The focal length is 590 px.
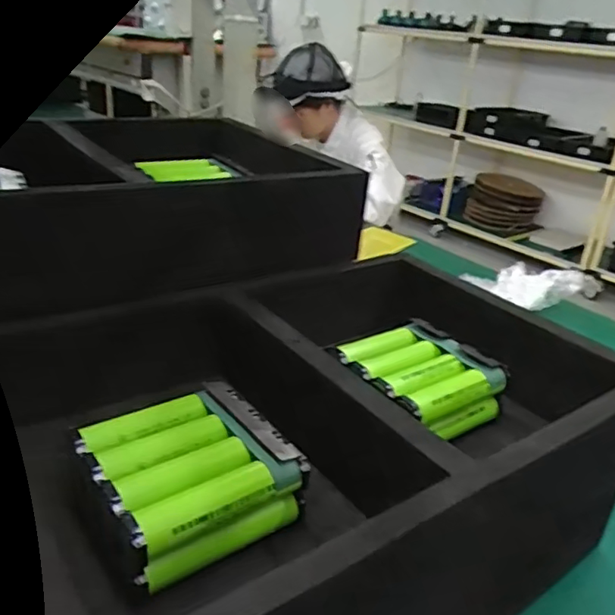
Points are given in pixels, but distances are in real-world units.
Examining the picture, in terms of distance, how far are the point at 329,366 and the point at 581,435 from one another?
214mm

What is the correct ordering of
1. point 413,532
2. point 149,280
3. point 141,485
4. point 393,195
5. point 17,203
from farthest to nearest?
point 393,195 > point 149,280 > point 17,203 > point 141,485 > point 413,532

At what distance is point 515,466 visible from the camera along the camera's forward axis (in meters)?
0.431

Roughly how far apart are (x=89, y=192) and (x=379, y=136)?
1330mm

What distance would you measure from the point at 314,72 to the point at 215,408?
1276 mm

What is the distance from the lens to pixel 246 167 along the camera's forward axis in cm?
80.6

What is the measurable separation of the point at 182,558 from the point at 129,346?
8.06 inches

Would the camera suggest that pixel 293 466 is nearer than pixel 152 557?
No

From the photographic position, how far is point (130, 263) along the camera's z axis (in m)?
0.630

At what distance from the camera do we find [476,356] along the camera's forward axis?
2.129 ft

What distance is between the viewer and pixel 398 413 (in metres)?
0.474

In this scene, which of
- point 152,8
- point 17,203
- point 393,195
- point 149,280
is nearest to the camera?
point 17,203

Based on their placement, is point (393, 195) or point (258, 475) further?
point (393, 195)

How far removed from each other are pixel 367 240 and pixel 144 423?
4.075ft

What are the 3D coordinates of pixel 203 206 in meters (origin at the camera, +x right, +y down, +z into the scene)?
(-0.104, -0.101, 0.596)

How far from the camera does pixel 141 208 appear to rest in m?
0.570

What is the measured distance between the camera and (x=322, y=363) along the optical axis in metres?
0.539

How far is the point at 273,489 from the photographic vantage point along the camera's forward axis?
1.464 ft

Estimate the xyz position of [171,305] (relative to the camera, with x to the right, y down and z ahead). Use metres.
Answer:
(-0.131, -0.002, 0.572)

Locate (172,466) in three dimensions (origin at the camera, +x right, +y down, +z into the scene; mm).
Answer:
(-103, 121, 452)

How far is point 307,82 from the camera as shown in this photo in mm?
1603

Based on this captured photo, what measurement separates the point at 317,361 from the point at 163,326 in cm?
14.4

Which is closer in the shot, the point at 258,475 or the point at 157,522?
the point at 157,522
